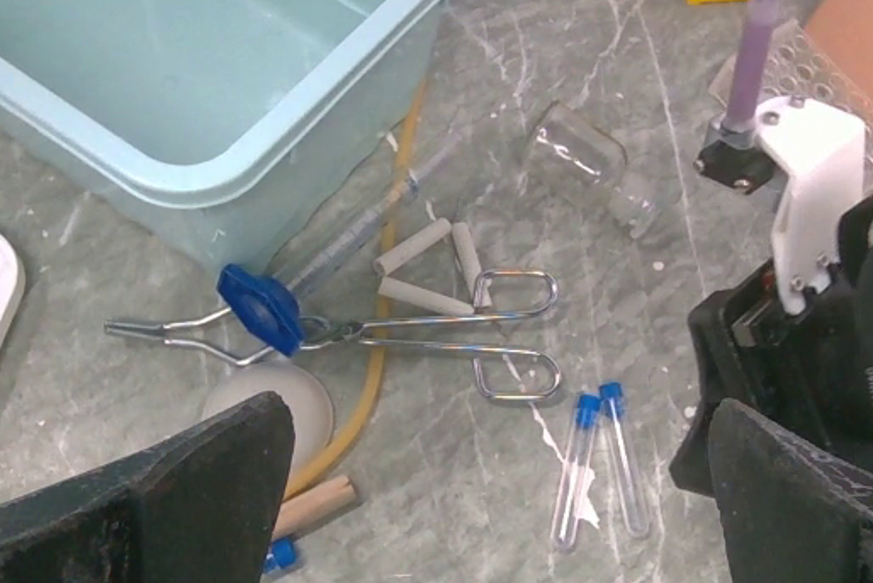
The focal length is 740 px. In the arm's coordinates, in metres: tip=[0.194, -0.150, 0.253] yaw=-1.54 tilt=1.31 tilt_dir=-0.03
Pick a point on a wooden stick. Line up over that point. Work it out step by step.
Wooden stick: pixel (315, 505)
Going straight down, the gripper lands at: (408, 547)
Offset right in the picture ~ -0.047 m
Offset up in the picture ~ 0.017 m
Picture right, in the arm's axes = (cos(yaw), sin(yaw)) = (cos(-1.54), sin(-1.54)) = (0.031, -1.000)
Picture up, in the arm's axes = (-sin(yaw), cos(yaw)) = (1.000, 0.031)
Move = offset right * picture right + offset up * picture up = -0.047 * (0.031, -1.000) + 0.017 * (1.000, 0.031) = (0.016, 0.048) m
Target = tip + move = (0.194, -0.150) + (0.016, 0.048) = (0.210, -0.102) m
Distance to move = sqrt(0.016**2 + 0.048**2) = 0.051 m
Lined up to begin with (within 0.02 m)? 0.051 >= 0.02, so no
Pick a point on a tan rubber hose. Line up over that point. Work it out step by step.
Tan rubber hose: pixel (377, 371)
Going straight down, the gripper lands at: (408, 547)
Offset right in the picture ~ -0.024 m
Offset up in the picture ~ 0.091 m
Picture right, in the arm's axes = (cos(yaw), sin(yaw)) = (cos(-1.54), sin(-1.54)) = (0.031, -1.000)
Picture up, in the arm's axes = (-sin(yaw), cos(yaw)) = (1.000, 0.031)
Move = offset right * picture right + offset up * picture up = -0.024 * (0.031, -1.000) + 0.091 * (1.000, 0.031) = (0.090, 0.027) m
Target = tip + move = (0.194, -0.150) + (0.090, 0.027) = (0.284, -0.123) m
Distance to move = sqrt(0.090**2 + 0.027**2) = 0.094 m
Lined up to begin with (within 0.02 m)? 0.094 >= 0.02, so no
